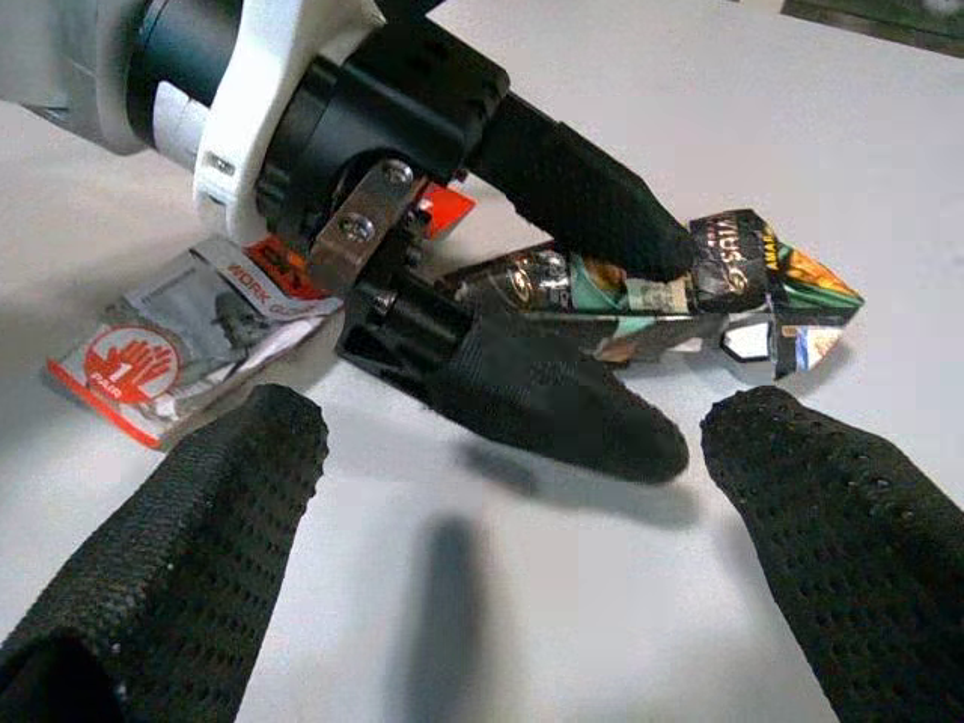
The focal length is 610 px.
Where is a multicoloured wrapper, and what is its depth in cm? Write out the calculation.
Pixel: (755, 297)
Endpoints: (464, 268), (862, 302)
Size in pixels = √((862 − 464)² + (302 − 268)²) = 399 px
True size ≈ 11.2 cm
Depth = focal length × true size ÷ size in pixels = 610 × 11.2 ÷ 399 = 17.1 cm
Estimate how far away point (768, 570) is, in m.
0.09
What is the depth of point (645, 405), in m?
0.13
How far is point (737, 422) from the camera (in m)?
0.10
